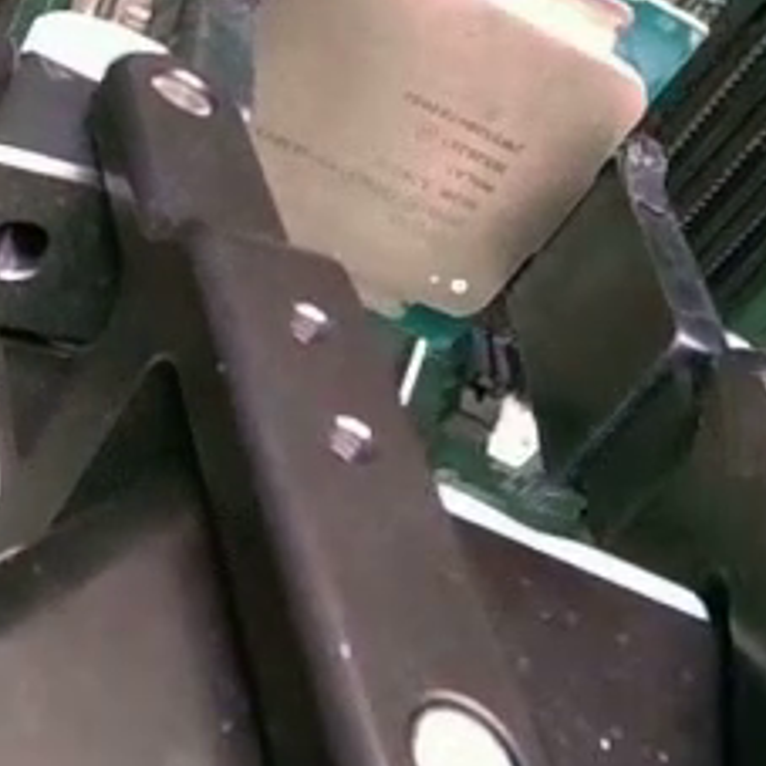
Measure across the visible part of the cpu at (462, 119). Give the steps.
Actual span ≈ 4.2 cm
Endpoints: (260, 3), (585, 190)
Span in pixels = √((585 - 260)² + (190 - 3)²) = 375 px
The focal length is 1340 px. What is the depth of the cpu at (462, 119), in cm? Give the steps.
Distance = focal length · actual span / span in pixels = 1340 · 4.2 / 375 = 15.0 cm
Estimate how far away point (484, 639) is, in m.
0.069
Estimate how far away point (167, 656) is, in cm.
6.8
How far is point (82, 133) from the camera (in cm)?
10.9
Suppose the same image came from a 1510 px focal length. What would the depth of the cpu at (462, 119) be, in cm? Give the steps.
Distance = focal length · actual span / span in pixels = 1510 · 4.2 / 375 = 16.9 cm
